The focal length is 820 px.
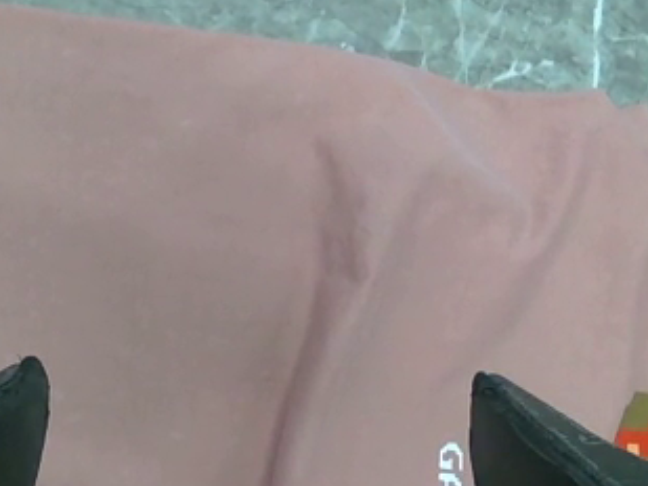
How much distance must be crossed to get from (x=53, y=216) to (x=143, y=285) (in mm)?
44

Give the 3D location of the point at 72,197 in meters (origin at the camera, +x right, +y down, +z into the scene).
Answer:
(-0.100, -0.018, 0.323)

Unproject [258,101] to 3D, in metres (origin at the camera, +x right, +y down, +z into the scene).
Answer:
(-0.029, -0.062, 0.366)

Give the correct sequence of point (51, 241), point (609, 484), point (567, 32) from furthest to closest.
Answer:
point (567, 32), point (51, 241), point (609, 484)

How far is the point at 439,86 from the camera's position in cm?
41.2

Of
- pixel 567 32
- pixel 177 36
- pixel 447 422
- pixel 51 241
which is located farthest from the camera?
pixel 567 32

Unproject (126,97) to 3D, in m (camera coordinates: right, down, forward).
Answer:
(-0.082, -0.060, 0.340)

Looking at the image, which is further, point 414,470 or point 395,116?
point 395,116

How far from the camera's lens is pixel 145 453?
319 mm

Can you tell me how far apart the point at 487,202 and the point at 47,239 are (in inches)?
8.34

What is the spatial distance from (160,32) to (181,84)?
2.4 centimetres

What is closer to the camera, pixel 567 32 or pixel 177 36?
pixel 177 36

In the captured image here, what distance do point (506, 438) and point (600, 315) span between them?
0.327 meters

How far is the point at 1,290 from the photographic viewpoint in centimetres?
30.6

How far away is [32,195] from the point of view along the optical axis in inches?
12.46

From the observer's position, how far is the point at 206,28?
36.2 centimetres

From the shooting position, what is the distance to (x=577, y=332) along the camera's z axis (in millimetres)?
423

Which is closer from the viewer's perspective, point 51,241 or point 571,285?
point 51,241

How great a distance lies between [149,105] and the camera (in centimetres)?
34.4

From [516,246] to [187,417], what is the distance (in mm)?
188

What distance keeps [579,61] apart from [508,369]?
176mm

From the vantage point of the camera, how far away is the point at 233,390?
0.338m

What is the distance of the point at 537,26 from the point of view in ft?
1.464
